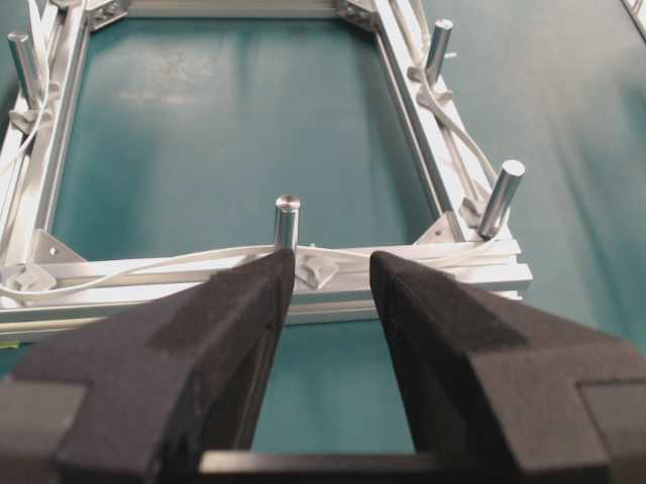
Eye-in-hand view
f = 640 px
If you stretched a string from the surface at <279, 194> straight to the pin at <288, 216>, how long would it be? 12.2 cm
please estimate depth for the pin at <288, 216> 31.1 cm
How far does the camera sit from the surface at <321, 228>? 41.3 cm
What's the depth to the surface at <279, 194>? 43.1 cm
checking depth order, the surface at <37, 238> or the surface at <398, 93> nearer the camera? the surface at <37, 238>
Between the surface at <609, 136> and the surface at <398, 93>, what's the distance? 17.0 cm
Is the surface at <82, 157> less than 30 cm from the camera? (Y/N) N
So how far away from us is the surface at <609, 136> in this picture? 50.5 cm
